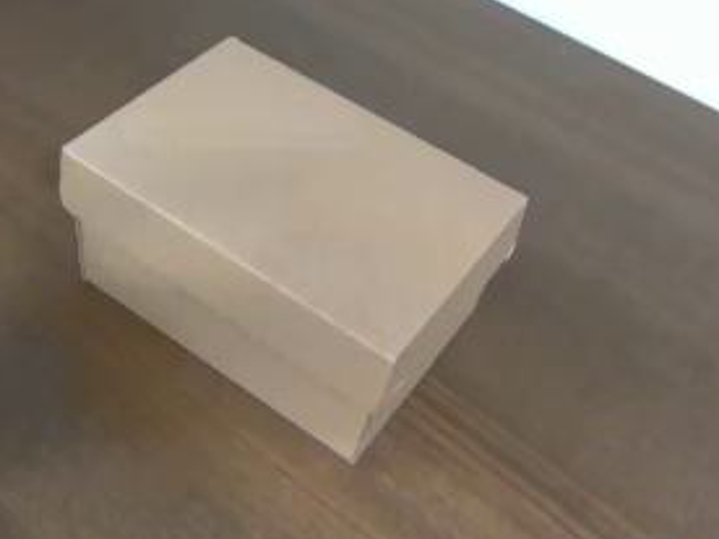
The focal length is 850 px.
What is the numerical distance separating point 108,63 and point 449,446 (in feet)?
1.234

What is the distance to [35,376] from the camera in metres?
0.438

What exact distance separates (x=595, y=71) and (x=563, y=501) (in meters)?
0.400

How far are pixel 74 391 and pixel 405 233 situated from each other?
0.193 m

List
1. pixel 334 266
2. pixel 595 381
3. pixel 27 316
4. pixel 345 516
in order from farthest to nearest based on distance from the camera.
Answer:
pixel 595 381 → pixel 27 316 → pixel 345 516 → pixel 334 266

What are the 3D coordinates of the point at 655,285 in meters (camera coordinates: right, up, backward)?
(0.192, -0.011, -0.571)

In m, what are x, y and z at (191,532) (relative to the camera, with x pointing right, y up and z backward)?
(-0.082, -0.128, -0.401)

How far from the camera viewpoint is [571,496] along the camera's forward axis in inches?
17.95

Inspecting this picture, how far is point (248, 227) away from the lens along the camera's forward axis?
0.398 m

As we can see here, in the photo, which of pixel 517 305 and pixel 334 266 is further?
pixel 517 305

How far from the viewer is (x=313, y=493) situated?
1.401 ft

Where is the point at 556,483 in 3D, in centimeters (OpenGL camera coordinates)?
(10.4, -11.4, -45.9)

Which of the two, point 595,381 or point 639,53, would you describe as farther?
point 639,53

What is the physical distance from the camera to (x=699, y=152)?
2.212ft

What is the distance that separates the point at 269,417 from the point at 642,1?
1.558ft

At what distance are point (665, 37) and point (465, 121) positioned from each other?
19.3 cm

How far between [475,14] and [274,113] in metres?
0.352

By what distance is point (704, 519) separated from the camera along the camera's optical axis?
1.517ft

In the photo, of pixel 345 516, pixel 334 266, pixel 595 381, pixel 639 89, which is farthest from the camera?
pixel 639 89

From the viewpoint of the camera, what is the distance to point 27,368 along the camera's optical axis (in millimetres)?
440

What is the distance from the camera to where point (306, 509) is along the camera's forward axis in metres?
0.421

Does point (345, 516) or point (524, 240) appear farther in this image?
point (524, 240)

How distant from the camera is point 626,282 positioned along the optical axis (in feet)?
1.858
